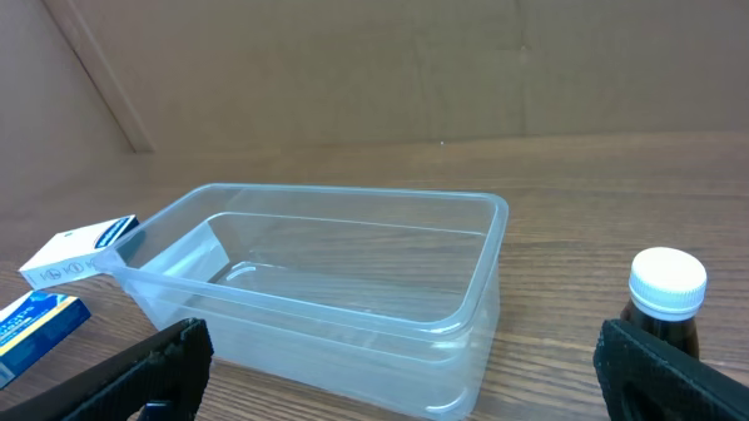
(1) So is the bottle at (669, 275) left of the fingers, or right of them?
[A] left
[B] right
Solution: [B] right
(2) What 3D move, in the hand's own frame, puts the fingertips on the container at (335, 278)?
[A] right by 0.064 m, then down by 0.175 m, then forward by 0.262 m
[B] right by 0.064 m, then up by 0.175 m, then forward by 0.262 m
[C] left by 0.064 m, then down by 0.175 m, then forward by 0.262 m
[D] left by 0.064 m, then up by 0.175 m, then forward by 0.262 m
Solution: [C] left by 0.064 m, then down by 0.175 m, then forward by 0.262 m
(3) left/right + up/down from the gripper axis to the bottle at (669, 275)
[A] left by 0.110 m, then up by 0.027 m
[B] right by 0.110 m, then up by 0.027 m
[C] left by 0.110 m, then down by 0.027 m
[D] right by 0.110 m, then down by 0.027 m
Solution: [D] right by 0.110 m, then down by 0.027 m
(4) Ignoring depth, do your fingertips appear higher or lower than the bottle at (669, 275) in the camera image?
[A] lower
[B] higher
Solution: [A] lower
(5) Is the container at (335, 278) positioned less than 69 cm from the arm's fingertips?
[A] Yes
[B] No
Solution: [A] Yes
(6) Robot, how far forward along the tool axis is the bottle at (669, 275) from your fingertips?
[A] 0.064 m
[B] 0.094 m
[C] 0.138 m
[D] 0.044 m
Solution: [A] 0.064 m
